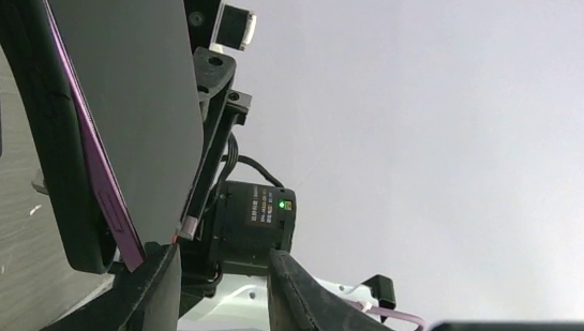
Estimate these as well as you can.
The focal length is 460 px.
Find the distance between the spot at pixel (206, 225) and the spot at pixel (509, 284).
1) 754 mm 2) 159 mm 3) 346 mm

1) 754 mm

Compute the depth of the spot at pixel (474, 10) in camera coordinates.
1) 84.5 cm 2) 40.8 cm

1) 84.5 cm

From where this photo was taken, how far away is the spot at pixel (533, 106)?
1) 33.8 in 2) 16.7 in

1) 33.8 in

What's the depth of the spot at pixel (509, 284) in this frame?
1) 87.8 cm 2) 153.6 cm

1) 87.8 cm

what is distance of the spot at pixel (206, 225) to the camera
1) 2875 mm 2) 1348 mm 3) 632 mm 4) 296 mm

4) 296 mm

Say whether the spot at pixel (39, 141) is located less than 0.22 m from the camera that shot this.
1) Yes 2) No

1) Yes

